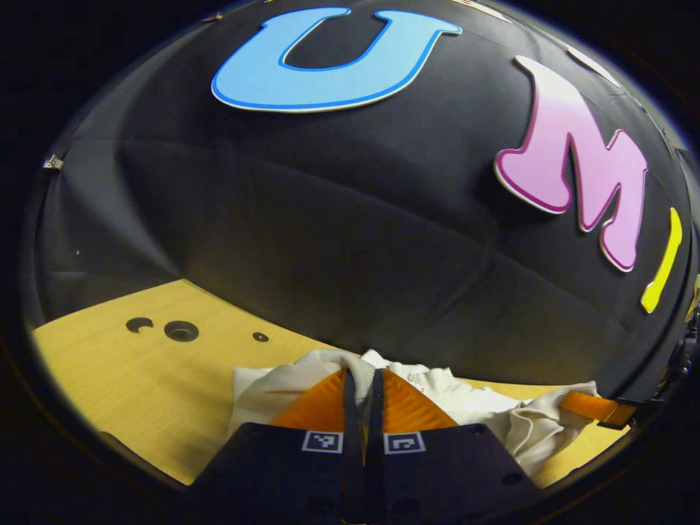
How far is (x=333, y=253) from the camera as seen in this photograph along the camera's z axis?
26.0 centimetres

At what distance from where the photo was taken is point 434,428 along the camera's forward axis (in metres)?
0.06

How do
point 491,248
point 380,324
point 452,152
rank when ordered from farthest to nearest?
point 380,324 > point 491,248 > point 452,152

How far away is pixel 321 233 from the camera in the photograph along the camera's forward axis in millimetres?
251

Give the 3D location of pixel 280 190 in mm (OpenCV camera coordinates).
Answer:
(-77, -89, 236)

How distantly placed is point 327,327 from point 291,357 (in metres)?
0.07

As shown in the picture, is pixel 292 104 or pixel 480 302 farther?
pixel 480 302

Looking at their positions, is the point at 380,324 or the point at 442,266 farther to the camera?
the point at 380,324

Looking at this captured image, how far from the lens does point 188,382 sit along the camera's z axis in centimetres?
17.6

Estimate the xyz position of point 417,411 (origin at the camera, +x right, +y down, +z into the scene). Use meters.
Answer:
(0.027, 0.072, 0.078)

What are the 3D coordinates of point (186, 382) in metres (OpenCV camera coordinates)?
(-0.183, 0.144, 0.175)

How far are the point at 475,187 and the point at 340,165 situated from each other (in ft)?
0.45

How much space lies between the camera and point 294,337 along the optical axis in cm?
33.7

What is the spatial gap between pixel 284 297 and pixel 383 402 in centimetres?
24.7

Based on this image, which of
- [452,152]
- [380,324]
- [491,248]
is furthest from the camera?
[380,324]

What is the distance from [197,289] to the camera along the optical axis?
0.37m

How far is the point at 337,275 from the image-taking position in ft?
0.90

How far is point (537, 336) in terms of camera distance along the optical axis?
0.25 m

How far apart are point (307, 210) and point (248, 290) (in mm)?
170

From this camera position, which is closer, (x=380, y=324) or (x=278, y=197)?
(x=278, y=197)

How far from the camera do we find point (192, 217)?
27.7 centimetres

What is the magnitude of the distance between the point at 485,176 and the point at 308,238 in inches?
7.97

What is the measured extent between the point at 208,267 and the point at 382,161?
29.8cm
